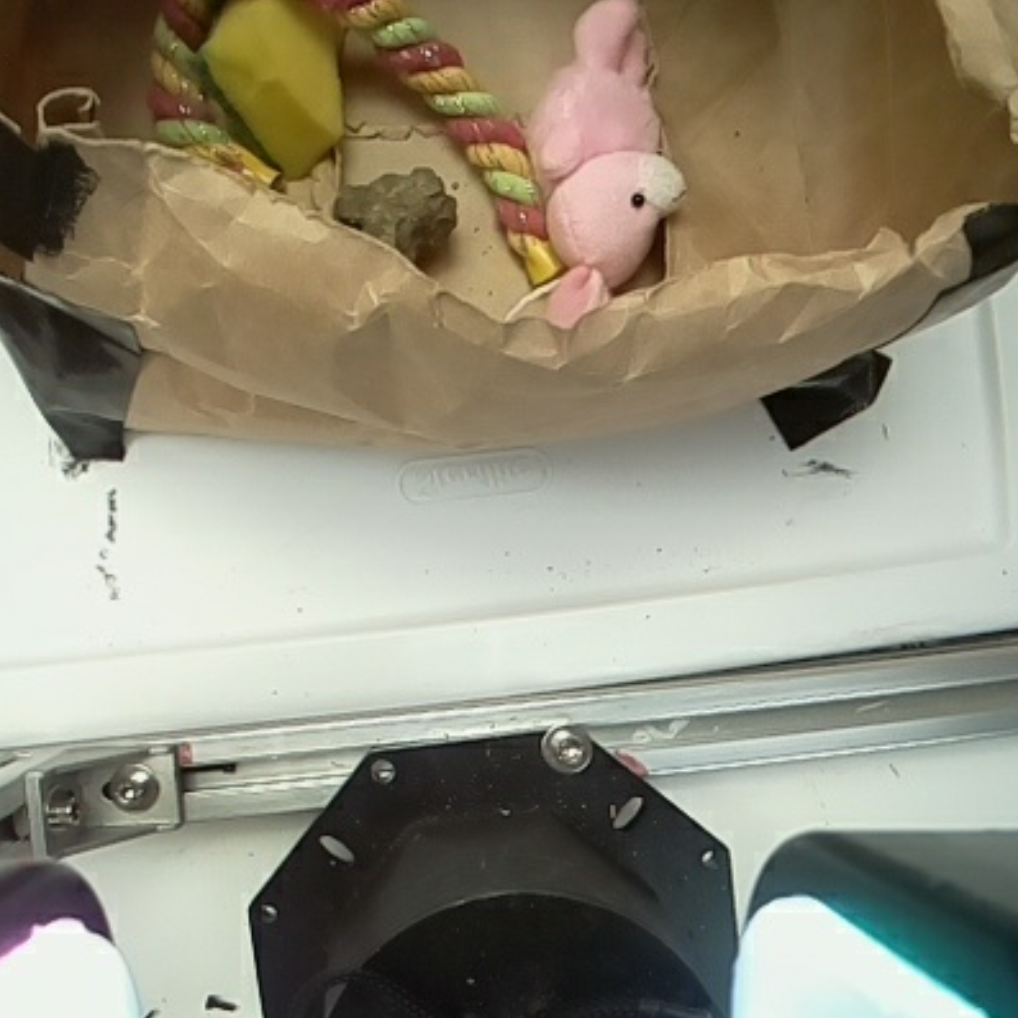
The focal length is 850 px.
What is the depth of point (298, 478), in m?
0.292
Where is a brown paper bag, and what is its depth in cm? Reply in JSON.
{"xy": [398, 326], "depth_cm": 15.3}
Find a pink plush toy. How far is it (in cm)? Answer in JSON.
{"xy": [606, 150], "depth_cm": 25.0}
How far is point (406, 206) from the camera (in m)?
0.253
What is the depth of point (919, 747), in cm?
28.7
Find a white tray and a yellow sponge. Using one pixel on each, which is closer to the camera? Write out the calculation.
White tray: pixel (473, 557), depth ≈ 28.9 cm
Yellow sponge: pixel (273, 75), depth ≈ 24.5 cm
Depths: 24.5 < 28.9
Closer: yellow sponge
